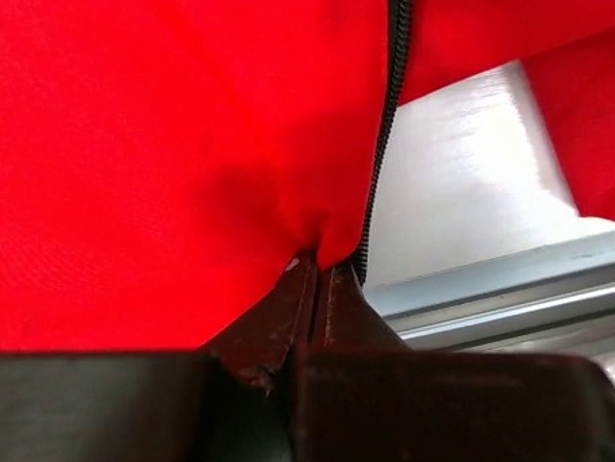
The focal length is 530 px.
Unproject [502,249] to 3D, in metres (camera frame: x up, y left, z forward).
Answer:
(-0.006, -0.059, 0.158)

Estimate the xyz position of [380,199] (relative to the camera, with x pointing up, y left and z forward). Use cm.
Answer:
(0.9, -2.1, 15.0)

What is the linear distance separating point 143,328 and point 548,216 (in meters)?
0.122

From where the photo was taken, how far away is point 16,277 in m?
0.151

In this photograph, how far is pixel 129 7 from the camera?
129 mm

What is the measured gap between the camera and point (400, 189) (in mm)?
149

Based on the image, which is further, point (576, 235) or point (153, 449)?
point (576, 235)

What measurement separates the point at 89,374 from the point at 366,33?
111 millimetres

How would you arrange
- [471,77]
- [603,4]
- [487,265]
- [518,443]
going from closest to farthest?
[518,443]
[603,4]
[471,77]
[487,265]

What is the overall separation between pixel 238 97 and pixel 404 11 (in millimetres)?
45

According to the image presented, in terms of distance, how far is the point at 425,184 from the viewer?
0.484 ft

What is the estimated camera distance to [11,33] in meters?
0.131

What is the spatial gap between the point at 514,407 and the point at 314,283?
87 millimetres

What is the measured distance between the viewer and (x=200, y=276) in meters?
0.150

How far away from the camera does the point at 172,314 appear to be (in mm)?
155

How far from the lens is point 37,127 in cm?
13.9

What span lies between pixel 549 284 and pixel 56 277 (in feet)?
0.482

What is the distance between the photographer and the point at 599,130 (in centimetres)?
13.5

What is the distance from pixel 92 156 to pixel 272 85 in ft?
0.168

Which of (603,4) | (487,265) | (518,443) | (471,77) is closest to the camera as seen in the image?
(518,443)

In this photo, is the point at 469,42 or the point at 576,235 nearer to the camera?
the point at 469,42

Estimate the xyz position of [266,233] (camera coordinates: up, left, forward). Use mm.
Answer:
(0, 11, 145)

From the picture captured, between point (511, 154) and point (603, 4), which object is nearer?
point (603, 4)
